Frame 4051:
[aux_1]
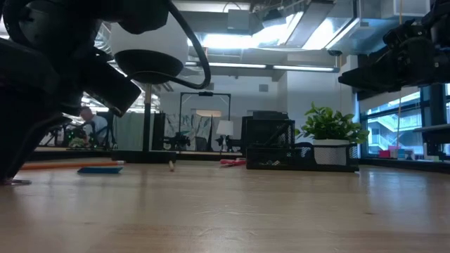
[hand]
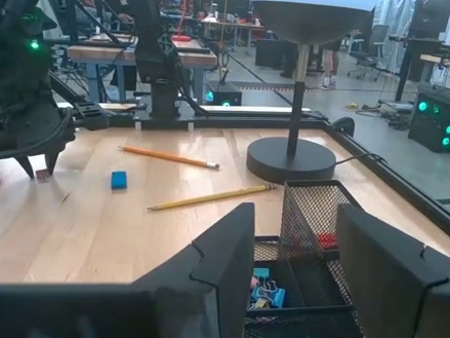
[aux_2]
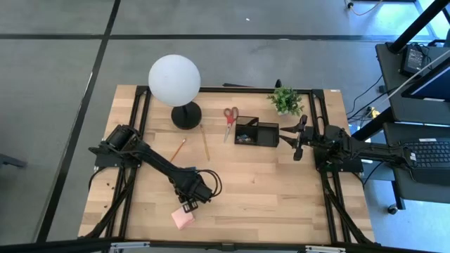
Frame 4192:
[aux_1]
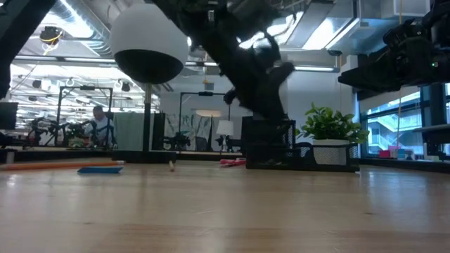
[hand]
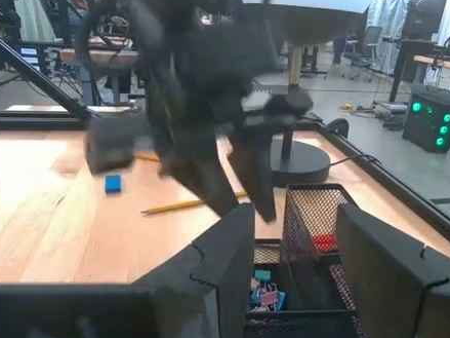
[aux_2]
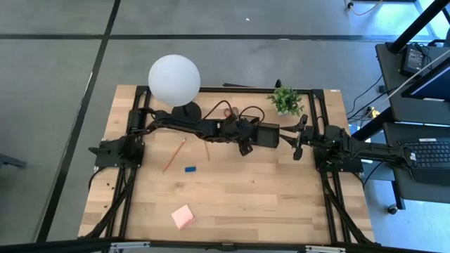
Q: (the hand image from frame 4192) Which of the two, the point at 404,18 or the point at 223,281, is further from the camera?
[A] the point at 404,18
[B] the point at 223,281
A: [A] the point at 404,18
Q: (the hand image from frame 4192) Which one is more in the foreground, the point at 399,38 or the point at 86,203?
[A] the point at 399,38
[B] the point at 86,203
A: [B] the point at 86,203
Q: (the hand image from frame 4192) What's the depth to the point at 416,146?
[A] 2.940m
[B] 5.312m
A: [A] 2.940m
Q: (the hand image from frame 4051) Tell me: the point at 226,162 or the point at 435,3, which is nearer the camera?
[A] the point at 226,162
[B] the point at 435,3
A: [A] the point at 226,162
